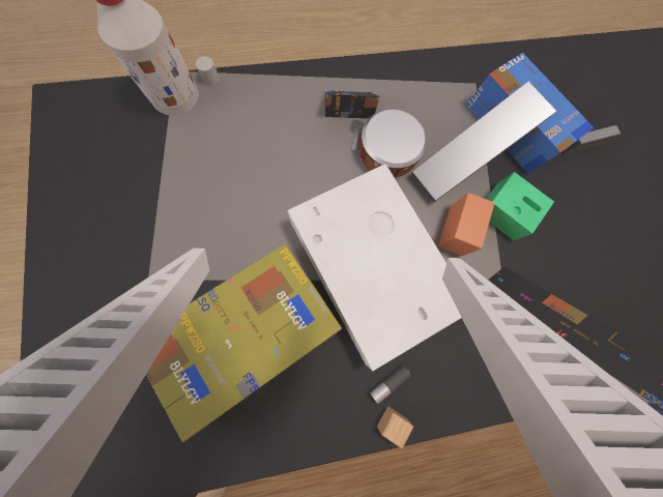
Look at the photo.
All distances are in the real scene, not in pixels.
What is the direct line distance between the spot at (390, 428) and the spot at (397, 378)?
0.050 m
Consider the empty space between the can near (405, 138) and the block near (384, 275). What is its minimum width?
0.005 m
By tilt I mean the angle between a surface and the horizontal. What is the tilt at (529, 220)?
0 degrees
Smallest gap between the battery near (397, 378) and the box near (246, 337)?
0.079 m
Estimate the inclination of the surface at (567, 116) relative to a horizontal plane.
0 degrees
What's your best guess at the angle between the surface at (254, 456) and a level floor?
0 degrees
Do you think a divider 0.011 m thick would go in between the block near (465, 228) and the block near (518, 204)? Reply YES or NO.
NO
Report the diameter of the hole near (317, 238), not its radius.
0.011 m
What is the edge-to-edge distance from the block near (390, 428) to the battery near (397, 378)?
0.011 m
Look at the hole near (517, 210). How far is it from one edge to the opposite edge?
0.011 m
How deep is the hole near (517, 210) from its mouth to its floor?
0.004 m
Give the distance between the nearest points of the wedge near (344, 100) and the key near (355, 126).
0.006 m
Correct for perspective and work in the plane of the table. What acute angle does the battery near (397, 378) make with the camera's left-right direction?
36 degrees
